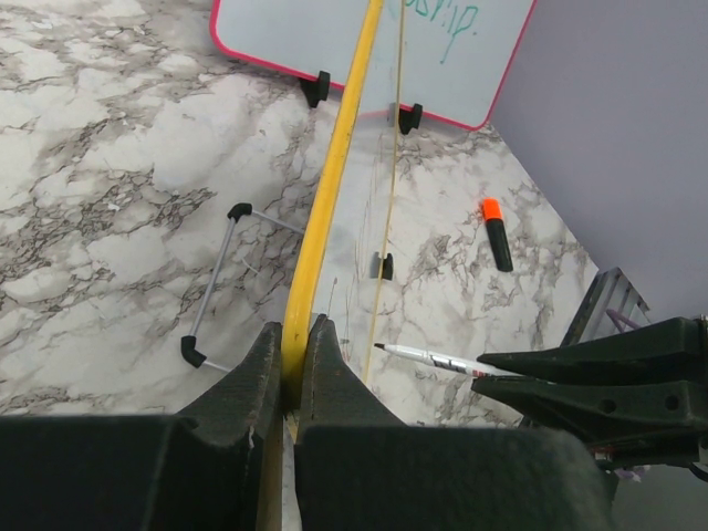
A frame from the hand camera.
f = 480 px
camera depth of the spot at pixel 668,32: 0.668 m.
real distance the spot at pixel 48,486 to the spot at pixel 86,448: 0.003 m.
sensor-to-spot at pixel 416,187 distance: 0.612 m.
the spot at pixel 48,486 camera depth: 0.030 m.
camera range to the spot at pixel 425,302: 0.529 m.
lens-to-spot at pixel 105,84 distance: 0.400 m.
